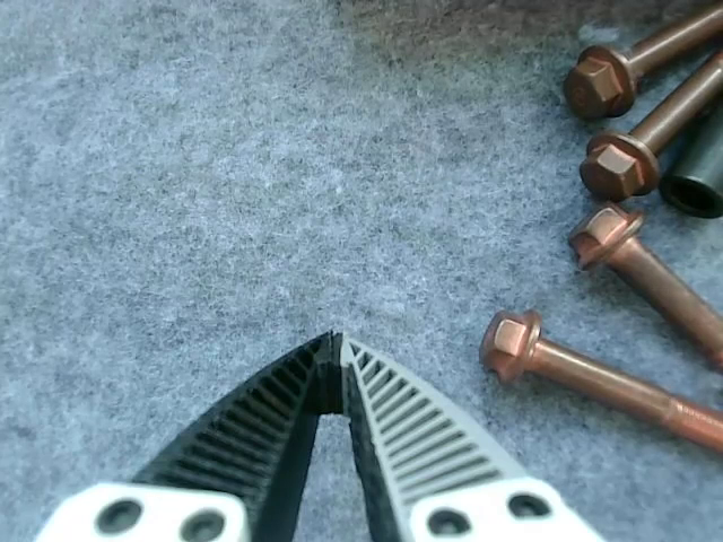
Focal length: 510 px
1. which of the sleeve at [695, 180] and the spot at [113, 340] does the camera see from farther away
spot at [113, 340]
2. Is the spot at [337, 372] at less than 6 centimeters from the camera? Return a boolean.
false
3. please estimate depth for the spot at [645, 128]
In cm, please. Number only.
13.5
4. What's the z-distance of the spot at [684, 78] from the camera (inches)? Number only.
5.8
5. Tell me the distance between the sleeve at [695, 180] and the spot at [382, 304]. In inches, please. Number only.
3.4
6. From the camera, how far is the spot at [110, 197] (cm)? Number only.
15.7
